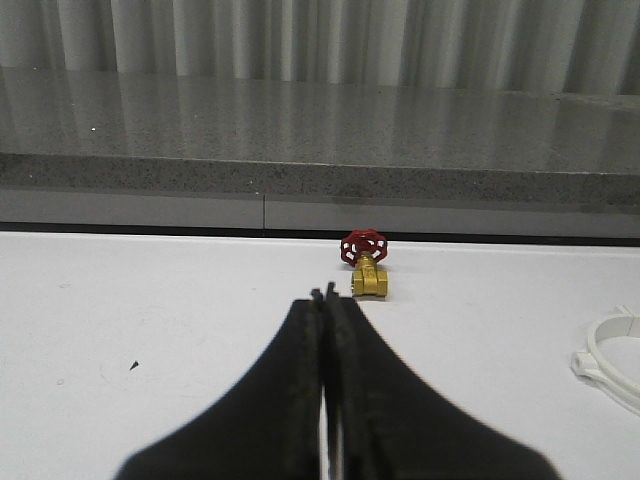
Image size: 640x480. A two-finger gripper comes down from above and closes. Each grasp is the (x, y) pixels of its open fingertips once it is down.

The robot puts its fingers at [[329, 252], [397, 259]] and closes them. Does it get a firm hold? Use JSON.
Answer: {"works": true}

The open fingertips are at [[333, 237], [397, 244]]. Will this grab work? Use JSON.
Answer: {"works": false, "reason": "misses"}

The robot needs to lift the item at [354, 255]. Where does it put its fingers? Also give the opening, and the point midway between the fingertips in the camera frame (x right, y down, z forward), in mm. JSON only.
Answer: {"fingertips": [[348, 266], [382, 267]], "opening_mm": 35, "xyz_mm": [46, 51, 508]}

